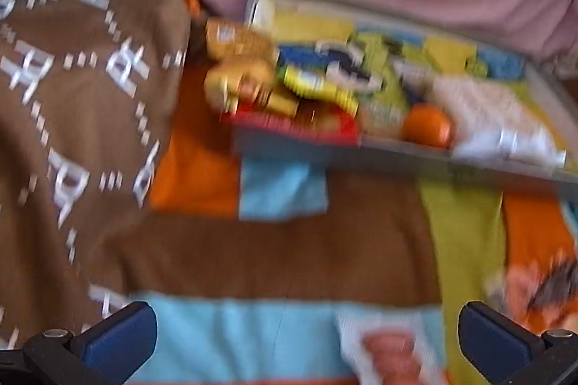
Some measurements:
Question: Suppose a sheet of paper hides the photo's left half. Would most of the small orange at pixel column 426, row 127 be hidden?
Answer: no

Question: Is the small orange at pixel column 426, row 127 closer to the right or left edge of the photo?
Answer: right

